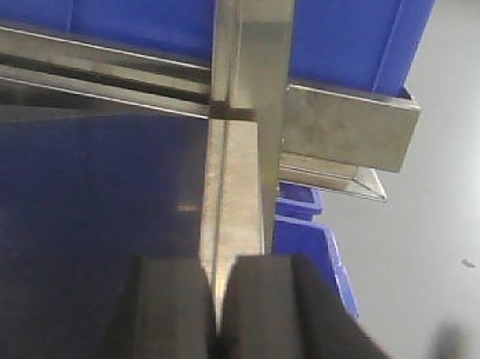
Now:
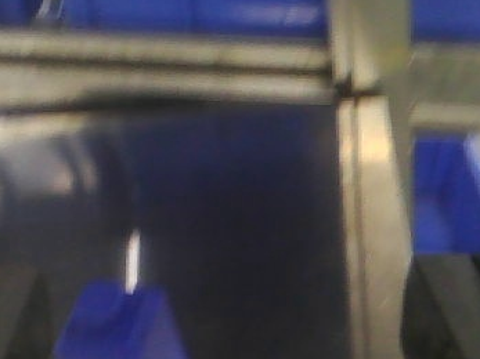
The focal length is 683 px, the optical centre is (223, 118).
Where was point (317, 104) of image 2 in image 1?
[191, 115]
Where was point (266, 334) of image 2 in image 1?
[90, 302]
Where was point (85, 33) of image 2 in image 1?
out of view
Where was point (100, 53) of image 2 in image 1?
out of view
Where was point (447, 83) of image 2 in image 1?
[321, 123]
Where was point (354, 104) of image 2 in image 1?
[228, 122]
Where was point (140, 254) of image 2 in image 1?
out of view
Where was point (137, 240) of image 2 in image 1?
out of view
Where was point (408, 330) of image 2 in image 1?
on the gripper
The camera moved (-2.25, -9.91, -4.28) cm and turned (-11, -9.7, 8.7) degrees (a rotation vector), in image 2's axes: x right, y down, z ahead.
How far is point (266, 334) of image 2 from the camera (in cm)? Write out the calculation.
Match in image 1: (90, 302)
Lens distortion: small
Without the rotation = (90, 302) rotated by (11, 9.7, -8.7) degrees = (228, 174)
Shift in y = 174 - 334 = -160 px
Pixels from centre = 174 - 118 = 56 px
Depth = (focal length · move down - pixels from centre · move ahead) / shift = (683 · (-9.91) - 56 · (-4.28)) / (-160) = (-6768.53 - (-239.68)) / (-160) = -6528.85 / (-160) = 40.8 cm
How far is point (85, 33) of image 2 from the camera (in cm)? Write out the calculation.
Match in image 1: out of view, so can't triangulate
Depth ≈ 65.4 cm
